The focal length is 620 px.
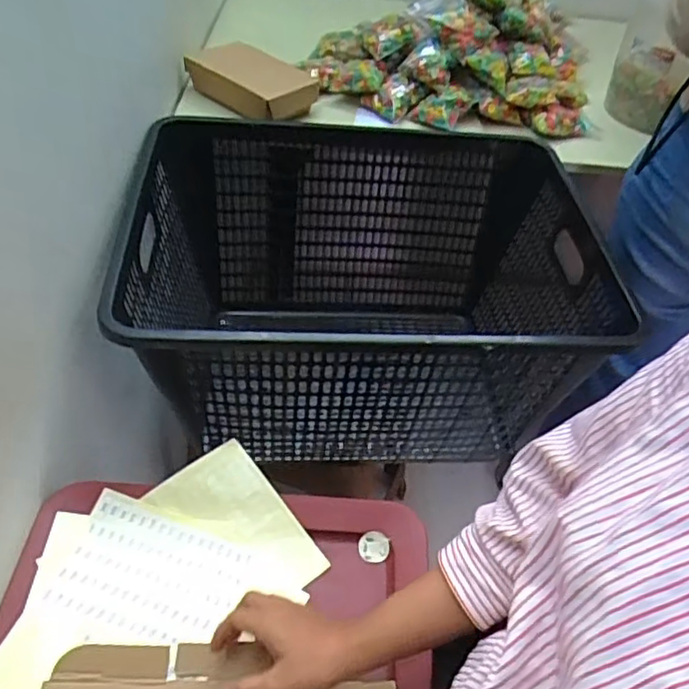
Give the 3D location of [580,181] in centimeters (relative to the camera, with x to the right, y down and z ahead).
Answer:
(36.0, -24.9, 94.3)

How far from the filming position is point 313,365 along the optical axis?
0.633 m

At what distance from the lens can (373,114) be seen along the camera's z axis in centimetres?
93.1

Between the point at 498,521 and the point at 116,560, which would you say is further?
the point at 116,560

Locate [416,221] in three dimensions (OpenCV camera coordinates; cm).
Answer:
(11.6, -19.6, 99.2)

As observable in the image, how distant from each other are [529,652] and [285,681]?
0.224 m

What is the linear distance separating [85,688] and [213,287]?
625mm

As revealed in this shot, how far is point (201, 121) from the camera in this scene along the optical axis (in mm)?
849

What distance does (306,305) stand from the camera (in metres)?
1.068

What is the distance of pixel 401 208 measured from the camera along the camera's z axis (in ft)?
3.200

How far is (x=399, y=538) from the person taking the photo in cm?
59.5

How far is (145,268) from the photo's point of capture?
855mm

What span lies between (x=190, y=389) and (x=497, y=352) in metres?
0.330

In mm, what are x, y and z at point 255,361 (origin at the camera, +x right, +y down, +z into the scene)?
(-89, 18, 624)

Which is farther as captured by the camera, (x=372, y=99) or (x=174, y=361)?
(x=372, y=99)

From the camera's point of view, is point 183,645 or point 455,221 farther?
point 455,221

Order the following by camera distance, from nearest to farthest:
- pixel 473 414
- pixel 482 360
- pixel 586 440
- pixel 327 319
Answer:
pixel 586 440
pixel 482 360
pixel 473 414
pixel 327 319

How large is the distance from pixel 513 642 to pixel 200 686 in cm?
33.6

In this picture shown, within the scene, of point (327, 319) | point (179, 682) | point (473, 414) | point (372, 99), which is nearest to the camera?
point (179, 682)

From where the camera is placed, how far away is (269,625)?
46.6cm

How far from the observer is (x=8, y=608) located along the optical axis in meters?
0.524

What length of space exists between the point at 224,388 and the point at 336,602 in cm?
24.9

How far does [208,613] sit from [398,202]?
66.2cm
